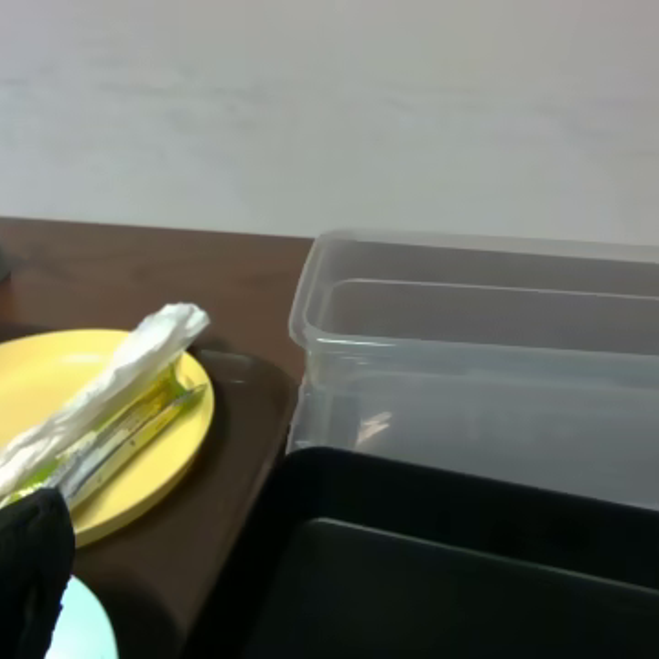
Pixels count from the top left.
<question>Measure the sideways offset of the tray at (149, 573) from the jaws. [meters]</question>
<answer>0.097 meters left.</answer>
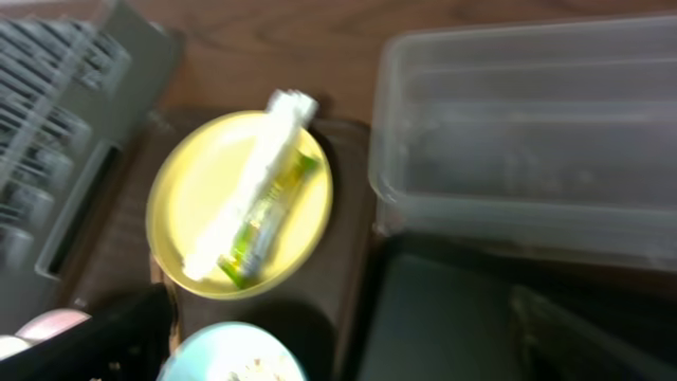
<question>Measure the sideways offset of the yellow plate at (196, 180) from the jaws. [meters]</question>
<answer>0.150 meters left.</answer>
